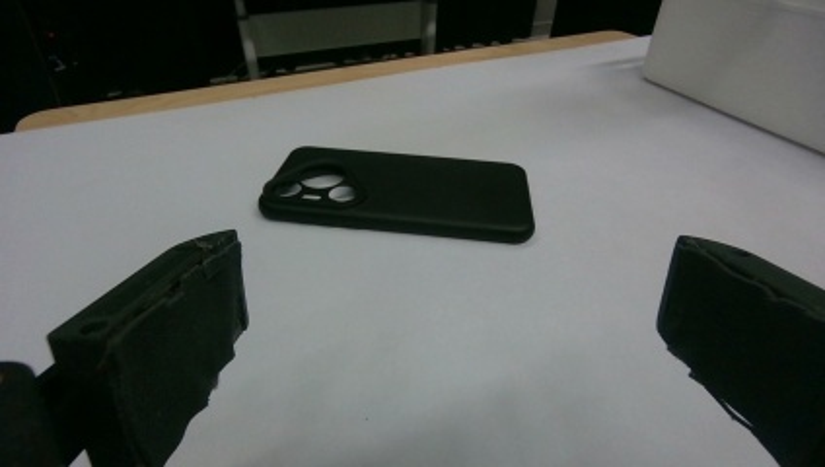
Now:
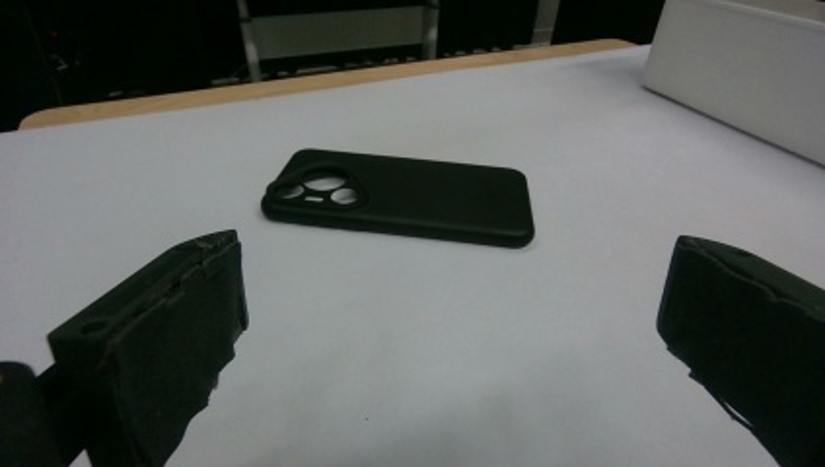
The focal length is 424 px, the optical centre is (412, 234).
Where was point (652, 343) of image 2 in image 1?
[654, 341]
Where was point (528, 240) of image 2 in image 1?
[528, 235]
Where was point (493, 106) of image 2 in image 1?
[492, 100]
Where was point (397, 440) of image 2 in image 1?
[398, 439]
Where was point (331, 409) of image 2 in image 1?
[331, 409]
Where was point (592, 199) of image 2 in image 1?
[593, 193]
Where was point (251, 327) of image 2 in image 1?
[251, 327]
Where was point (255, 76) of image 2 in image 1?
[254, 74]
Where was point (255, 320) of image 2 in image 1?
[255, 319]
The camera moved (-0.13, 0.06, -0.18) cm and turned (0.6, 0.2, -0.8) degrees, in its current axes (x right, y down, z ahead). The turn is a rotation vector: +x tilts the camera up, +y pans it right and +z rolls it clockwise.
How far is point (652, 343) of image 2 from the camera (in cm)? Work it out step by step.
In image 1: (654, 341)
Lens distortion: small
Corrected for the turn = (654, 341) rotated by (-0.6, -0.2, 0.8) degrees = (651, 349)
Shift in y = 349 - 343 = 6 px, too small to triangulate
Depth by eye ≈ 19.7 cm
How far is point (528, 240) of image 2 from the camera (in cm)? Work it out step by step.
In image 1: (528, 235)
Lens distortion: small
Corrected for the turn = (528, 235) rotated by (-0.6, -0.2, 0.8) degrees = (526, 241)
Shift in x = 526 - 528 = -2 px, too small to triangulate
Depth by eye ≈ 24.5 cm
